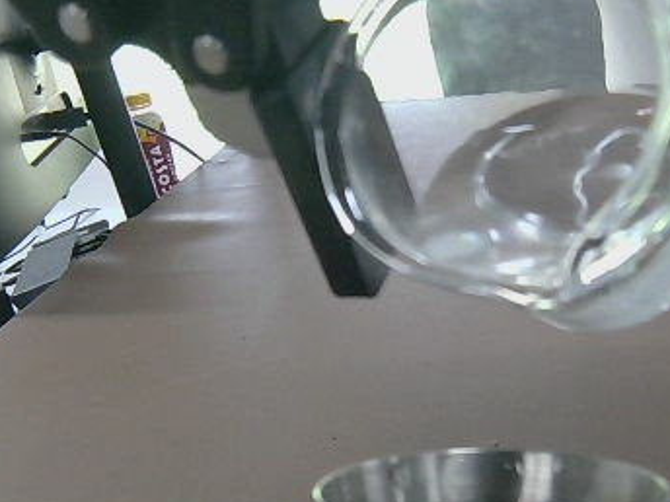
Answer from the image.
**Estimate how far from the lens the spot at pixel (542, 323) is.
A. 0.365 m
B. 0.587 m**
B

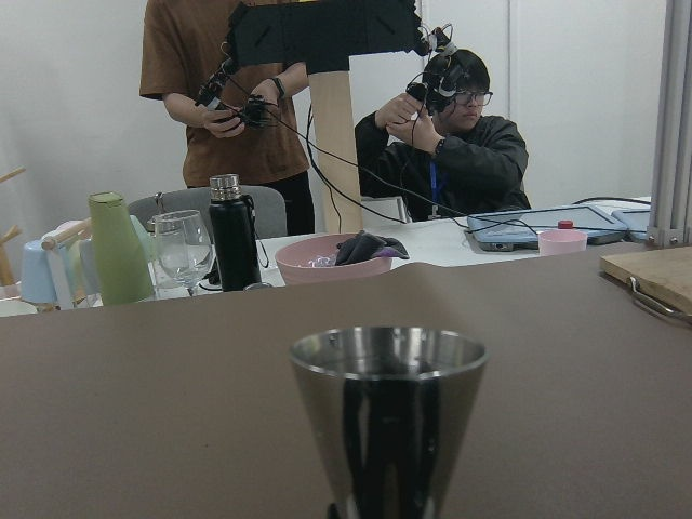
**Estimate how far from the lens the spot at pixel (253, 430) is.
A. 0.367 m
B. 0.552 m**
A

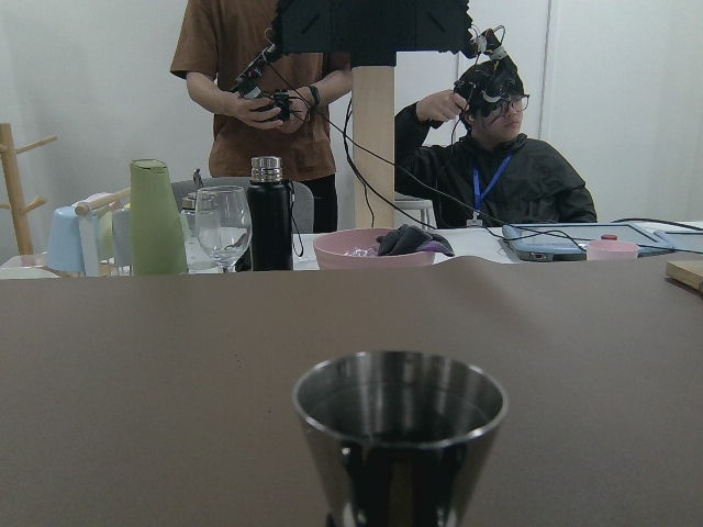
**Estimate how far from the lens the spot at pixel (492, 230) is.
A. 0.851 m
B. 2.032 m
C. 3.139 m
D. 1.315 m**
D

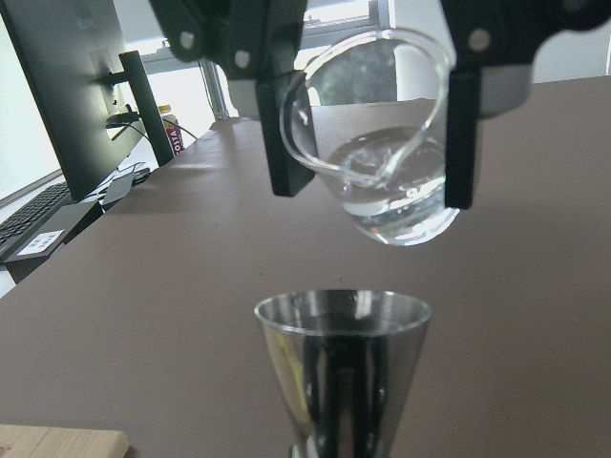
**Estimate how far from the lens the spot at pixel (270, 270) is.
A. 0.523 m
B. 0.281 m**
A

